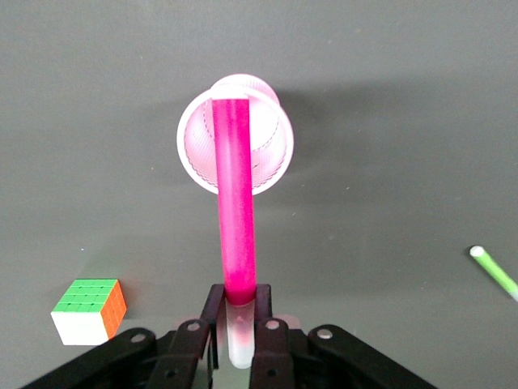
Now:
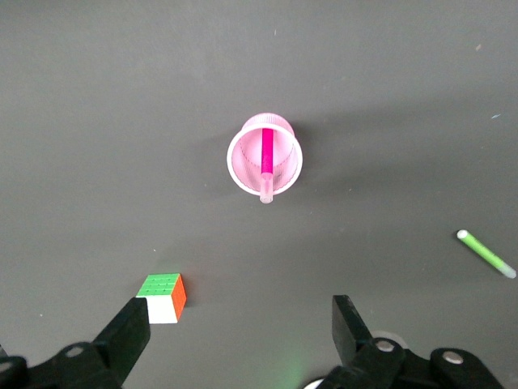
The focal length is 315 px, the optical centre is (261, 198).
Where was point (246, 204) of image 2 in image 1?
[208, 197]
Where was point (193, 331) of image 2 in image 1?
hidden
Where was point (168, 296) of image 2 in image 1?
[97, 313]
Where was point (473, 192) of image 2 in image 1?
[500, 201]
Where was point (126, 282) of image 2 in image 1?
[44, 287]
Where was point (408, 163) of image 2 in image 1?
[427, 159]
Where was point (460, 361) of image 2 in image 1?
on the gripper
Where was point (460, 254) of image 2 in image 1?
[469, 273]
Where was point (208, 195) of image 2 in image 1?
[156, 182]
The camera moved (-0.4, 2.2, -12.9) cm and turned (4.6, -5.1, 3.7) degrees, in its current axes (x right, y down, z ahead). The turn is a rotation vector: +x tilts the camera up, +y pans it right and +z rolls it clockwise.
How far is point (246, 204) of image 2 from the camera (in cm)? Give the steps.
Same point in image 1: (208, 197)
Lens distortion: small
Corrected for the turn = (208, 197) rotated by (-4.6, 5.1, -3.7) degrees = (237, 225)
Shift in y = 225 - 204 = 21 px
Pixels from centre = 225 - 198 = 27 px
Depth = (focal length * move down - pixels from centre * move ahead) / shift = (315 * 2.2 - 27 * (-12.9)) / 21 = (693 - (-348.3)) / 21 = 1041.3 / 21 = 49.6 cm
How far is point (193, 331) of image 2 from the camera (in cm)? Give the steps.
Same point in image 1: hidden, so can't triangulate
Estimated depth ~ 61.4 cm
